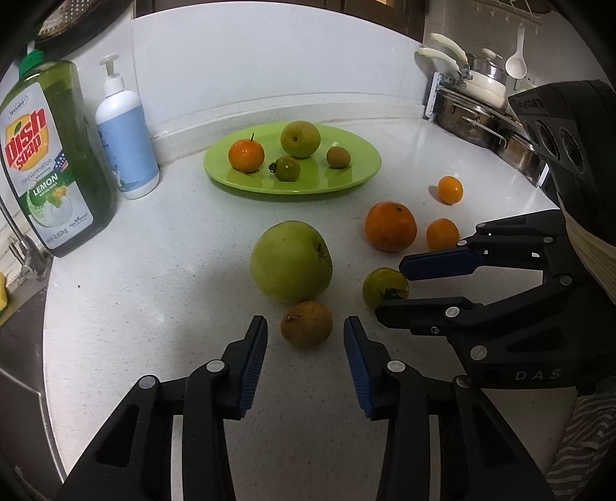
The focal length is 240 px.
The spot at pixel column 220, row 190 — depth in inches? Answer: 9.4
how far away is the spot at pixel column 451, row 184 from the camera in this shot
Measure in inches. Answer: 8.9
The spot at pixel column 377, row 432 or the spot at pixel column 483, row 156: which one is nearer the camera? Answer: spot at pixel column 377, row 432
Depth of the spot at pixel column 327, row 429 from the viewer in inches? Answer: 4.0
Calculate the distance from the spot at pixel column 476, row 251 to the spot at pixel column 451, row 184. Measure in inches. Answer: 5.9
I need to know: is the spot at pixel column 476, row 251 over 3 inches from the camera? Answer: Yes
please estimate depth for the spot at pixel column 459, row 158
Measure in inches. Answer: 14.4
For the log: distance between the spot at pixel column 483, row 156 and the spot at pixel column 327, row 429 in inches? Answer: 25.2
